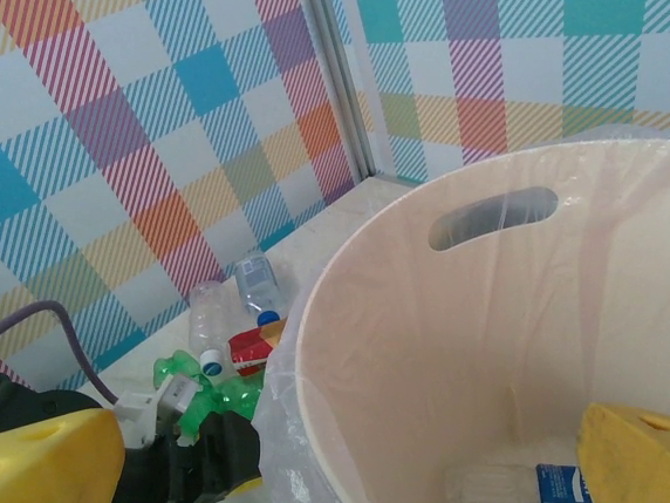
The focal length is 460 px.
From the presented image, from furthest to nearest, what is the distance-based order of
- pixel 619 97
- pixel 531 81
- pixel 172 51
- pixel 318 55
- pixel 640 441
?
1. pixel 318 55
2. pixel 172 51
3. pixel 531 81
4. pixel 619 97
5. pixel 640 441

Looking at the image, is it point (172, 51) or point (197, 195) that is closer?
point (172, 51)

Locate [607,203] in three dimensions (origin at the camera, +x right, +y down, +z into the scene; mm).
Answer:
(173, -30, 288)

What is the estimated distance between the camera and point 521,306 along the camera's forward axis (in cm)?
35.2

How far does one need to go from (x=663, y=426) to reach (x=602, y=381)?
34.7cm

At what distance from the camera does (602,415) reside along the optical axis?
0.08 meters

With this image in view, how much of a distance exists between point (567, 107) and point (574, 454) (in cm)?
43.6

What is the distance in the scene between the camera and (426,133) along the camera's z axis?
32.61 inches

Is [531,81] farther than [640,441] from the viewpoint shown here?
Yes

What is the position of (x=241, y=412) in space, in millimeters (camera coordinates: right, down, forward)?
(-106, 183, 522)

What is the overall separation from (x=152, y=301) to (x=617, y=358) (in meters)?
0.70

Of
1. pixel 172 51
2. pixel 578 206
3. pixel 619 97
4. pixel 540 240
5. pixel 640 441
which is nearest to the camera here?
pixel 640 441

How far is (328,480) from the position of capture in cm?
15.7

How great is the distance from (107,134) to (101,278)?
0.22 meters

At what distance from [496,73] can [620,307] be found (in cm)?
44.8

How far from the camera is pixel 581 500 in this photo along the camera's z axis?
1.083 feet

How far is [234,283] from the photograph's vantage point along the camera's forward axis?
0.79m

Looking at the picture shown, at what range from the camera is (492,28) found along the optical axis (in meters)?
0.62

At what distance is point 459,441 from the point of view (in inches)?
15.63

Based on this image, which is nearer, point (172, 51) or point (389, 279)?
point (389, 279)

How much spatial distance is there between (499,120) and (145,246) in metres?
0.60

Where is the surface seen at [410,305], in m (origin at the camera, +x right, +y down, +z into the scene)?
(0.052, 0.037, 0.319)

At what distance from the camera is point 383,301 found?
0.30 m
